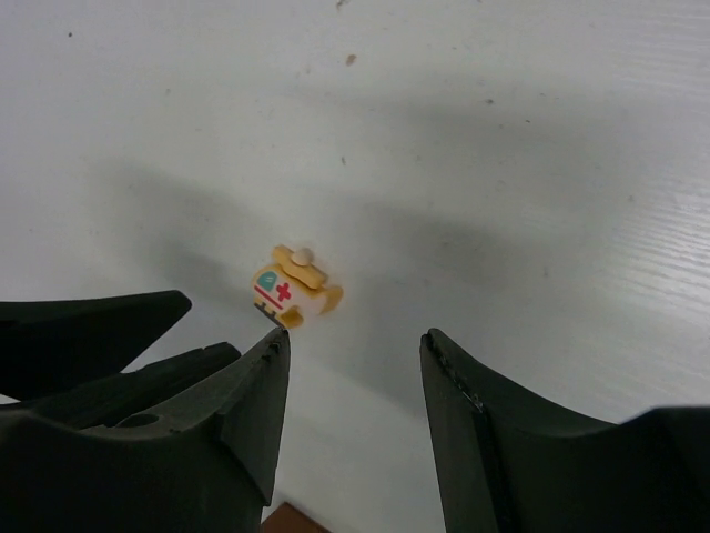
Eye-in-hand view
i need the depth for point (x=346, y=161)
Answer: about 8.4 inches
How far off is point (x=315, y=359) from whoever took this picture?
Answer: about 9.5 inches
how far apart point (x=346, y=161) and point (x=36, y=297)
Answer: about 13.0 inches
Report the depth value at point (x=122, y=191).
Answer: about 11.8 inches
